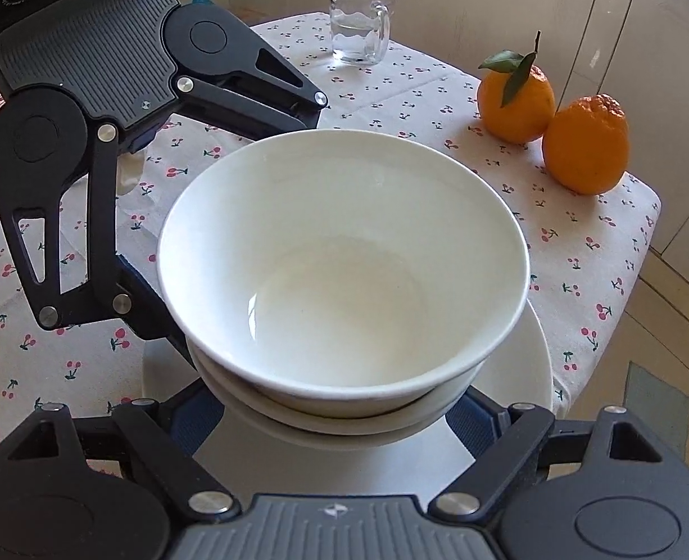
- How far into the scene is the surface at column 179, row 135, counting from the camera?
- 34.0 centimetres
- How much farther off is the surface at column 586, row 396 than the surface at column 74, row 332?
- 58.8 centimetres
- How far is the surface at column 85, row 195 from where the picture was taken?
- 28.7 centimetres
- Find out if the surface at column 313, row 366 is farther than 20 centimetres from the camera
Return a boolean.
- false
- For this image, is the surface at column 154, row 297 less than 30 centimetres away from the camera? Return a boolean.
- true
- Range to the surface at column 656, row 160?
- 82.1 centimetres
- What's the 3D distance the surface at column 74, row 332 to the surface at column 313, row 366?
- 17.7 centimetres
